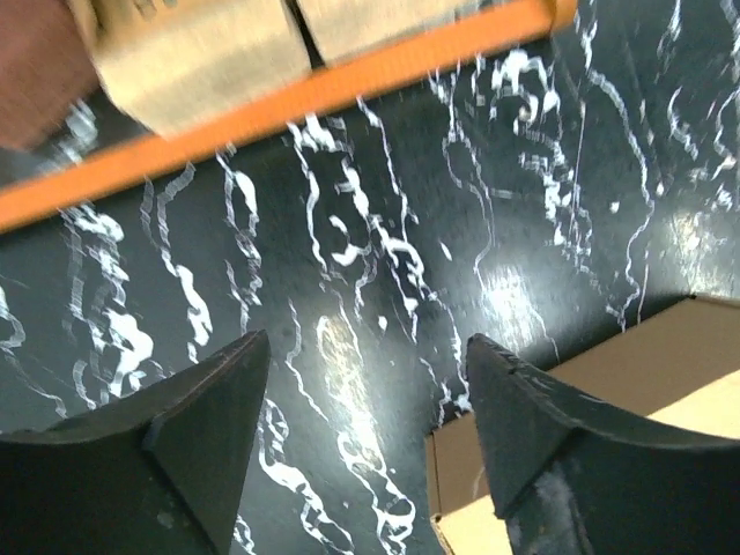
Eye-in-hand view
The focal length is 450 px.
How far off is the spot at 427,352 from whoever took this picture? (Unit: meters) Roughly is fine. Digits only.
0.28

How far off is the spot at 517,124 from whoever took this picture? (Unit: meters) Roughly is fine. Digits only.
0.27

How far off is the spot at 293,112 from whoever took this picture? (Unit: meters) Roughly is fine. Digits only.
0.26

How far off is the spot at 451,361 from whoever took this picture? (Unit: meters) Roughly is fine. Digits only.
0.28

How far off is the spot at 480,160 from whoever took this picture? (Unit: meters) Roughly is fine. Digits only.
0.27

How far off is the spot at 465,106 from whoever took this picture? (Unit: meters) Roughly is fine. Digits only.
0.27

